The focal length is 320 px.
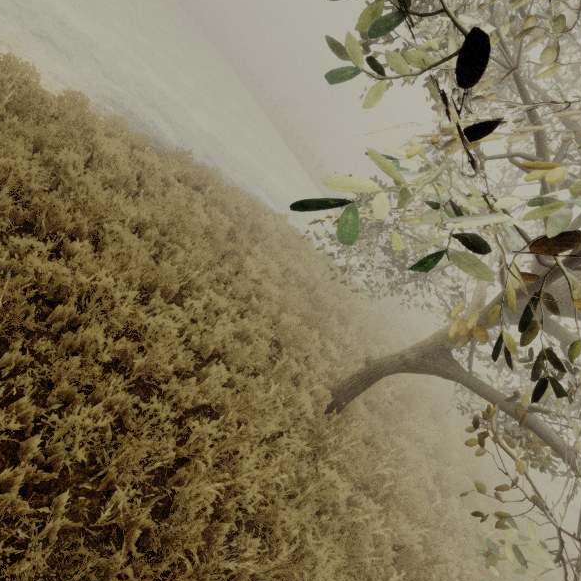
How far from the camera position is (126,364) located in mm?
3906

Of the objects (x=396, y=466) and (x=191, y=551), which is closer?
(x=191, y=551)

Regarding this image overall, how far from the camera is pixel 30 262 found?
11.5 ft

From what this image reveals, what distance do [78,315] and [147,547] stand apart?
8.12ft

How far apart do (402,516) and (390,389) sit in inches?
159

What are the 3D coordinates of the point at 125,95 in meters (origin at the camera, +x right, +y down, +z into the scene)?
(-5.03, -5.92, 9.84)

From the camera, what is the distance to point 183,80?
18450 millimetres

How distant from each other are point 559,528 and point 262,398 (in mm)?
3497

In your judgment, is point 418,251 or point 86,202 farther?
point 418,251

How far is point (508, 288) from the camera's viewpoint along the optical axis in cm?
173

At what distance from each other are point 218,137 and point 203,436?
14.9 m

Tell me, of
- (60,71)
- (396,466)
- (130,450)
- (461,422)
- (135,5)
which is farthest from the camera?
(135,5)

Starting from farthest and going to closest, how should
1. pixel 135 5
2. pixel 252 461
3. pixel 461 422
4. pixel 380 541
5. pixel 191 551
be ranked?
1. pixel 135 5
2. pixel 461 422
3. pixel 380 541
4. pixel 252 461
5. pixel 191 551

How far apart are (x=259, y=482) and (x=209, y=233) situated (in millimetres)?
5364

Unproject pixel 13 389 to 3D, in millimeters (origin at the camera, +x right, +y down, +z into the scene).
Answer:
(-2435, 872, 2769)

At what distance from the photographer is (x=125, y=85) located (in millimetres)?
10495

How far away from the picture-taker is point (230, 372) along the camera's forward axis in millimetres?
4853

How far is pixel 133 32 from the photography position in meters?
17.3

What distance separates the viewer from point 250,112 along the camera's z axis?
103ft

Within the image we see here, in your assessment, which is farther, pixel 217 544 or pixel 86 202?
pixel 86 202

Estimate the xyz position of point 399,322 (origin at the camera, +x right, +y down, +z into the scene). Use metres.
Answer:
(5.39, 1.61, 15.89)

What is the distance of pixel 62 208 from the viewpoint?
13.3 ft
